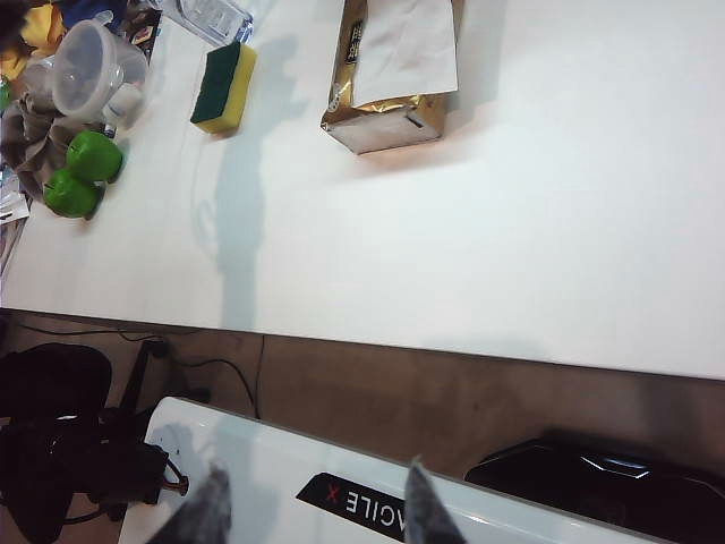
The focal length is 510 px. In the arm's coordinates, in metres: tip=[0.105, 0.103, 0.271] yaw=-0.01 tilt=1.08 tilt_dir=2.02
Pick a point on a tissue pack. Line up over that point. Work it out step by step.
Tissue pack: pixel (397, 121)
Going straight down, the gripper lands at: (659, 474)
Gap right in the image ~ -0.138 m
Gap up in the image ~ 0.263 m
Image right, in the arm's axes = (cos(yaw), sin(yaw)) = (cos(-0.01), sin(-0.01)) = (1.000, -0.010)
Image up, in the arm's axes = (-sin(yaw), cos(yaw)) = (0.010, 1.000)
Move = gap right * image right + gap up * image up = -0.138 * (1.000, -0.010) + 0.263 * (0.010, 1.000) = (-0.135, 0.264) m
Target = tip + move = (0.105, 0.103) + (-0.135, 0.264) = (-0.030, 0.367) m
Distance to move = sqrt((-0.135)**2 + 0.264**2) = 0.297 m
Already lined up (within 0.02 m)? 0.297 >= 0.02, so no
